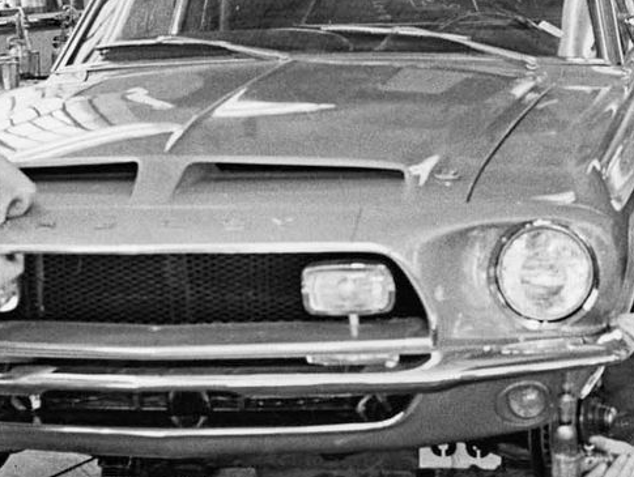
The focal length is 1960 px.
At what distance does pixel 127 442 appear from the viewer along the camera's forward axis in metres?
4.25

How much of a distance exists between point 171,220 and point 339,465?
2.31 feet

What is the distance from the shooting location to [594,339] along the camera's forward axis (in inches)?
162

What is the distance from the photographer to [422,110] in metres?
4.63

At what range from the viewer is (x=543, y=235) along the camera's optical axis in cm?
411

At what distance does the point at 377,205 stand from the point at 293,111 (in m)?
0.63

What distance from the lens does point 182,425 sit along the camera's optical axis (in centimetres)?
421

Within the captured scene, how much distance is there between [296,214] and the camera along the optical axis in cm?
409

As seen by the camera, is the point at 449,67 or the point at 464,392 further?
the point at 449,67

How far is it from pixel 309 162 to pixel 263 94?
2.10ft

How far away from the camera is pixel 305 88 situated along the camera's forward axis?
4902mm

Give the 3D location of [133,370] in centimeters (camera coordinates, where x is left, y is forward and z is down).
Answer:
(38, 416, 28)

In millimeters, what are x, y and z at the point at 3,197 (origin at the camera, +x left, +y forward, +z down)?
(678, 4284, -88)

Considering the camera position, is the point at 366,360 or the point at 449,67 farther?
the point at 449,67

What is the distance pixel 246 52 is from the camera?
17.8 feet

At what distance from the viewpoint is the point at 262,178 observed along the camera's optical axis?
14.1ft

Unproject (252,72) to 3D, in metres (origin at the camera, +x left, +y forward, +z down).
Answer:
(0.17, 5.15, -0.43)

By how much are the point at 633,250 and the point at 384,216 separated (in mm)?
723

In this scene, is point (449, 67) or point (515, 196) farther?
point (449, 67)

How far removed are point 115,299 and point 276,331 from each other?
0.38m

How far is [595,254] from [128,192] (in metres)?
1.01
